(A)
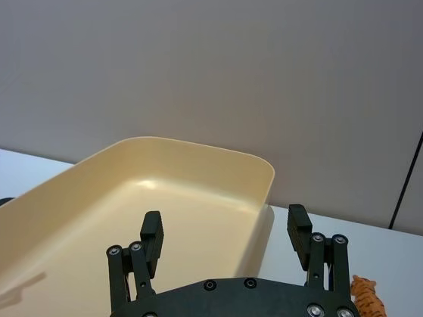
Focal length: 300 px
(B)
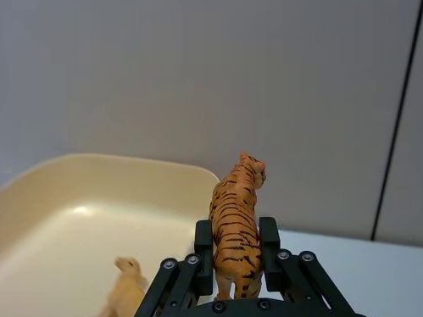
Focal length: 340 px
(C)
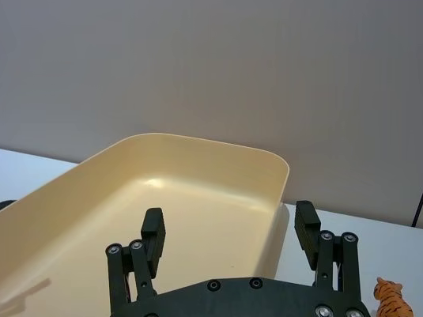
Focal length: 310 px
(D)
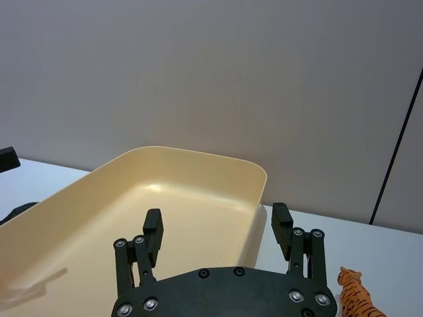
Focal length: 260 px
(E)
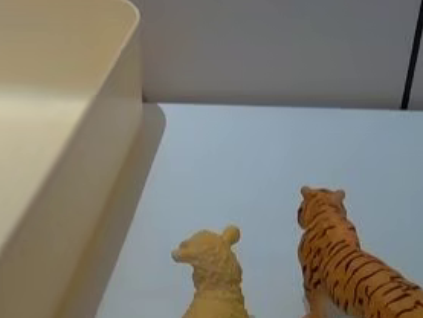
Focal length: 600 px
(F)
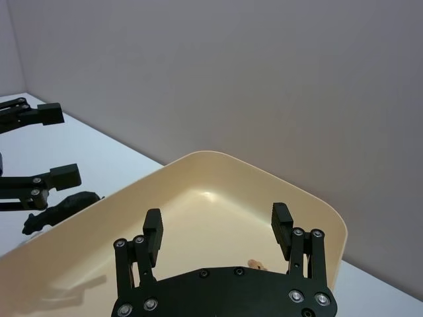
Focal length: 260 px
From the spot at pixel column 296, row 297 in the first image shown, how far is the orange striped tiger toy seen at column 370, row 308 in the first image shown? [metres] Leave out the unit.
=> 0.180
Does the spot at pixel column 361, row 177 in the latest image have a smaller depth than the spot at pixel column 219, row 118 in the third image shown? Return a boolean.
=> True
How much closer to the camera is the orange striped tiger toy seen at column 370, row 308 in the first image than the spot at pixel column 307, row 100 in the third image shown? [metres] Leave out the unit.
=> 0.133
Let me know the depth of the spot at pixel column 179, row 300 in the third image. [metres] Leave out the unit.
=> 0.113
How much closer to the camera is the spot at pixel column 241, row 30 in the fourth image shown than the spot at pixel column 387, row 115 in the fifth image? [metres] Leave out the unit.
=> 0.068
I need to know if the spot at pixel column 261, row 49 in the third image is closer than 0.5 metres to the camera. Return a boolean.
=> True
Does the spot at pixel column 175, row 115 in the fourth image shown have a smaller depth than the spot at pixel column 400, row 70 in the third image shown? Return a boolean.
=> False
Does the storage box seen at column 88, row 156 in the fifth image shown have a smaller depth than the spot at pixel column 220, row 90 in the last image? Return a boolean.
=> True
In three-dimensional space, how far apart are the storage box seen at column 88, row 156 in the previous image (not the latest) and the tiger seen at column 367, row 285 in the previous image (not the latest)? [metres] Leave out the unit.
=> 0.146
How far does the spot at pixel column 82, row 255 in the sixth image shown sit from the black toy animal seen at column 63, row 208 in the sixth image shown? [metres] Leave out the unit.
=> 0.073
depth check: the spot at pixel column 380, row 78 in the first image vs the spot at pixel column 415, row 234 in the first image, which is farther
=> spot at pixel column 415, row 234 in the first image
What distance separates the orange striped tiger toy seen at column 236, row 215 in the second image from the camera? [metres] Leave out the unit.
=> 0.166
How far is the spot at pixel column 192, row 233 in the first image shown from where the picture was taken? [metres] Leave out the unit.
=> 0.402
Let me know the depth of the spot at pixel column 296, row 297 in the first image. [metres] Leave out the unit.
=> 0.109
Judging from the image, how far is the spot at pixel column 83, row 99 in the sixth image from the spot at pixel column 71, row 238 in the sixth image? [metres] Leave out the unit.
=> 0.430
